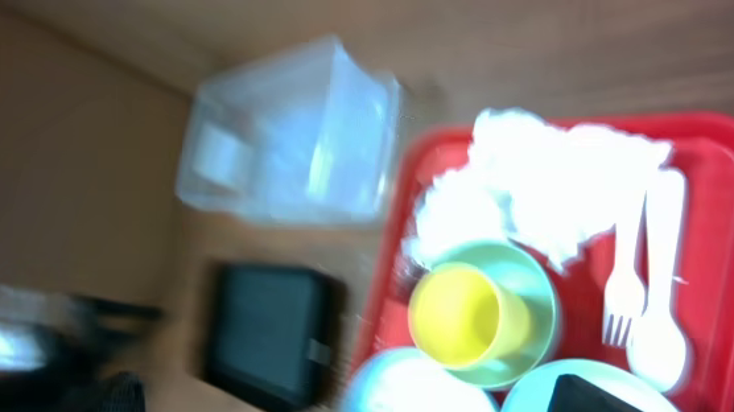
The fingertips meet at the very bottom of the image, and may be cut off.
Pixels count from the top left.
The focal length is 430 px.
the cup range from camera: 333 millimetres
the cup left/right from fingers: right by 94 millimetres
